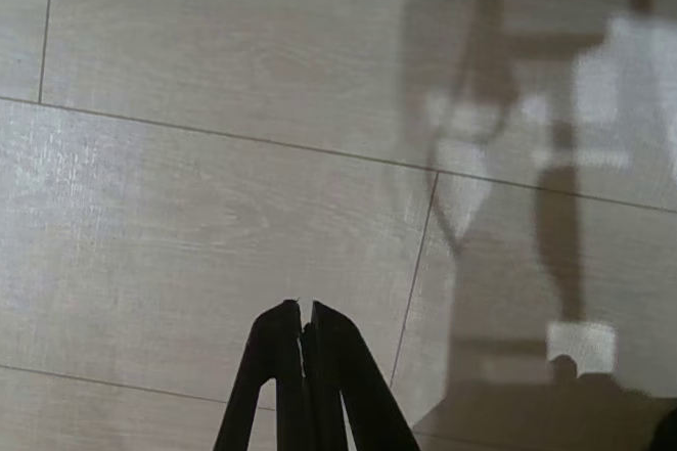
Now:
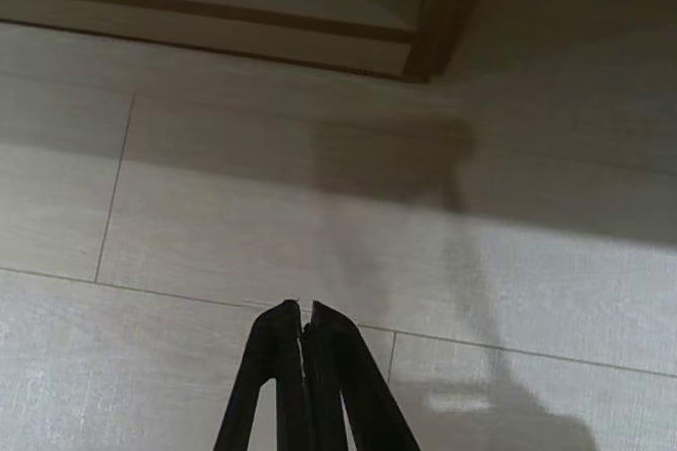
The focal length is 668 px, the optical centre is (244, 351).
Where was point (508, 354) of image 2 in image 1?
[582, 202]
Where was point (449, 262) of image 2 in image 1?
[521, 72]
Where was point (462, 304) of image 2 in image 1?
[532, 133]
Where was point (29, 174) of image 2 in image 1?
out of view
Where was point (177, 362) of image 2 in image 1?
[155, 212]
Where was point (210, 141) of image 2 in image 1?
out of view
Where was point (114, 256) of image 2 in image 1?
[61, 63]
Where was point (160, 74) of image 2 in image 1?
out of view
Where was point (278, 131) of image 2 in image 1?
out of view
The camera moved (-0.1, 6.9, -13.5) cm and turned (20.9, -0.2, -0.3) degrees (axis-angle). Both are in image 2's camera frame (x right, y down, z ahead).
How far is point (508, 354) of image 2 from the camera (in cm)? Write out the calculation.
In image 1: (582, 202)
Lens distortion: small
With the camera's turn undone = (582, 202) rotated by (-20.9, 0.2, 0.3) degrees = (581, 450)
Disparity in y = 450 − 354 = 96 px
Pixels from centre = 450 − 351 = 99 px
Depth = (focal length × move down − pixels from centre × move ahead) ÷ disparity = (668 × 6.9 − 99 × (-13.5)) ÷ 96 = (4609.2 − (-1336.5)) ÷ 96 = 5945.7 ÷ 96 = 61.9 cm
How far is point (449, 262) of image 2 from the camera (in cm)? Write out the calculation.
In image 1: (521, 72)
Lens distortion: small
With the camera's turn undone = (521, 72) rotated by (-20.9, 0.2, 0.3) degrees = (503, 331)
Disparity in y = 331 − 262 = 69 px
Pixels from centre = 331 − 351 = -20 px
Depth = (focal length × move down − pixels from centre × move ahead) ÷ disparity = (668 × 6.9 − (-20) × (-13.5)) ÷ 69 = (4609.2 − 270) ÷ 69 = 4339.2 ÷ 69 = 62.9 cm
